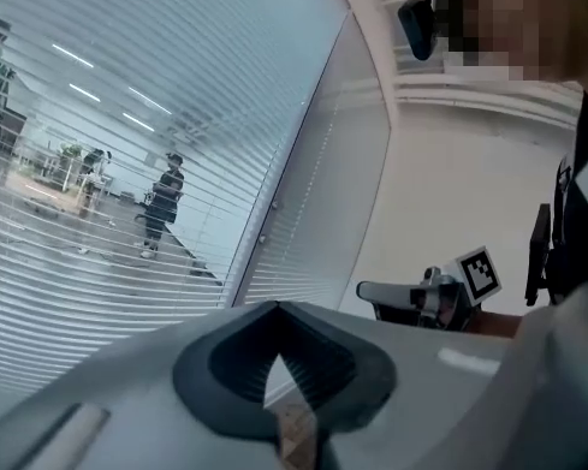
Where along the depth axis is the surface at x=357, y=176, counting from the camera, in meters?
Roughly 1.042 m
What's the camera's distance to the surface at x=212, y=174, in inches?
Roughly 14.8 in
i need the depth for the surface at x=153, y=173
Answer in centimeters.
Roughly 27.3 cm
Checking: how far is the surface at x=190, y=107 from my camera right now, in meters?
Roughly 0.278 m
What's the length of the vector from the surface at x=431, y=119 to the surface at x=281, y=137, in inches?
Roughly 80.9 in
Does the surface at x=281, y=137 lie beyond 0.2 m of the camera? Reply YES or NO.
YES
